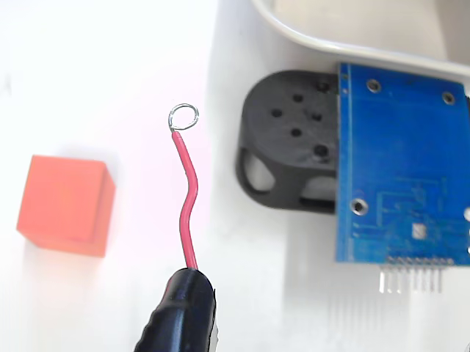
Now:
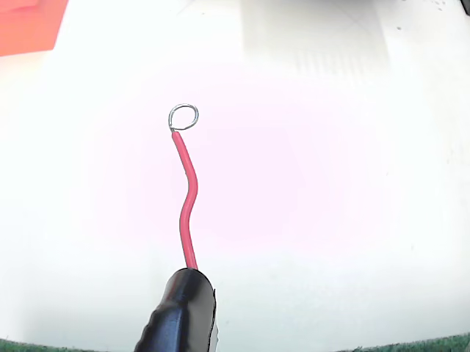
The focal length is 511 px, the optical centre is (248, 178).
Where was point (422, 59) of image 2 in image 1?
[443, 298]
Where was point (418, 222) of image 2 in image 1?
out of view
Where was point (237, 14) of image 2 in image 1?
[282, 245]
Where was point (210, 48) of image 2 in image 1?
[254, 287]
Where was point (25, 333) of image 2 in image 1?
out of view
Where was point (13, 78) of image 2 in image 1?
[59, 285]
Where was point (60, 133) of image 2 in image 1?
out of view
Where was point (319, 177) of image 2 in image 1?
out of view
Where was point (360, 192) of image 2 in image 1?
out of view
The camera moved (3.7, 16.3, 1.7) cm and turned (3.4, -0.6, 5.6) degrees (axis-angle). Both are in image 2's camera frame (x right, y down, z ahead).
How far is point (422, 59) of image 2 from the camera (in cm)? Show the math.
In image 1: (443, 298)
Lens distortion: too large to triangulate
Depth ≈ 29.3 cm
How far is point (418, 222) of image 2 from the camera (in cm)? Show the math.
In image 1: out of view, so can't triangulate
Depth ≈ 24.6 cm
